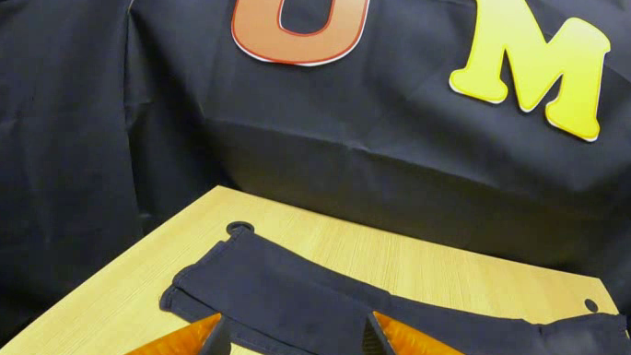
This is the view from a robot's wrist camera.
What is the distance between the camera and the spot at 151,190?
66.5 cm
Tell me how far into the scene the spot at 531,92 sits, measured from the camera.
40.5 cm
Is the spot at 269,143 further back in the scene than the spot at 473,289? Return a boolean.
true
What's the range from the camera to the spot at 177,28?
49.6 cm
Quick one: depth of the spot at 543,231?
49.2 cm
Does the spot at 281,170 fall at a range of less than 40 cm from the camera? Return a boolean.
false
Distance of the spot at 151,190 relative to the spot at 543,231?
93.3 cm
